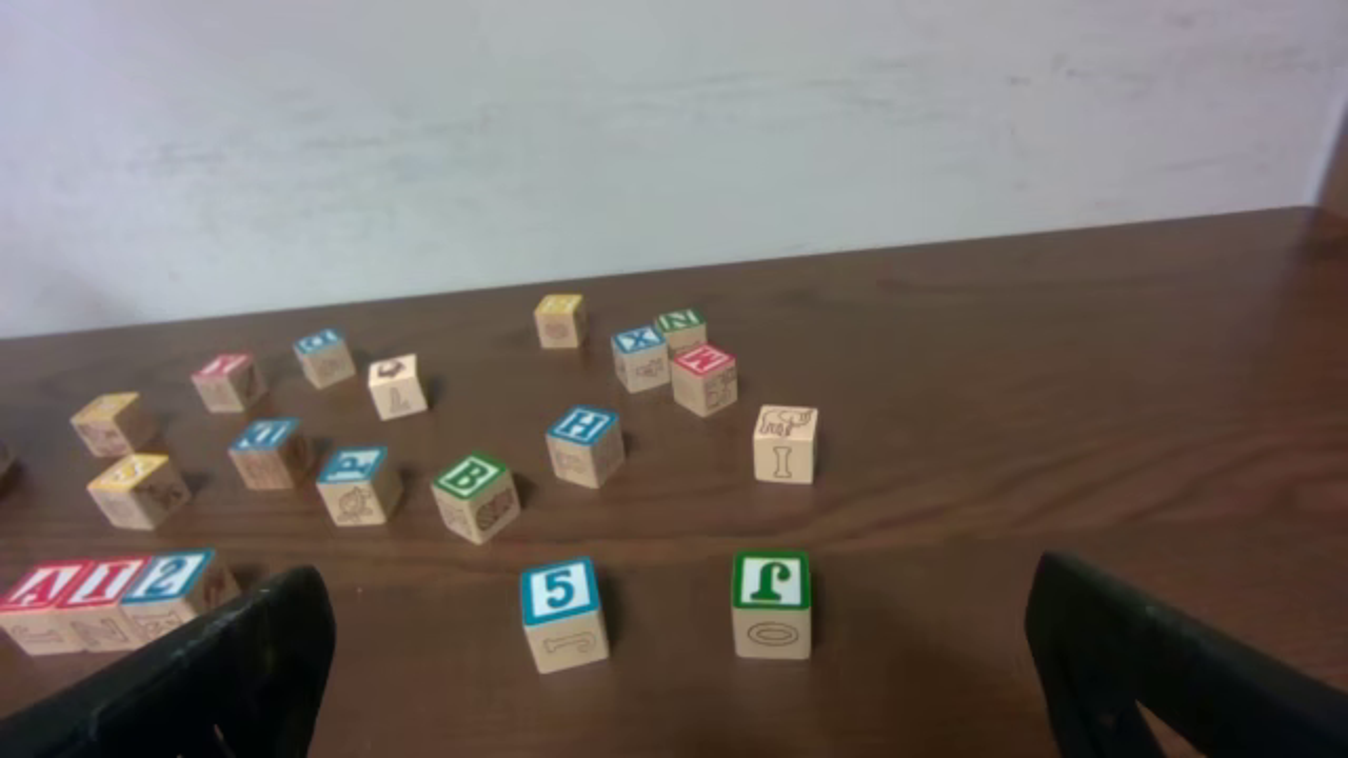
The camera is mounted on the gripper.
Give the depth of the pale picture cube at (x=474, y=493) relative to the camera.
0.333 meters.
Any idea how wide the pale picture cube at (x=474, y=493) is?
About 0.042 meters across.
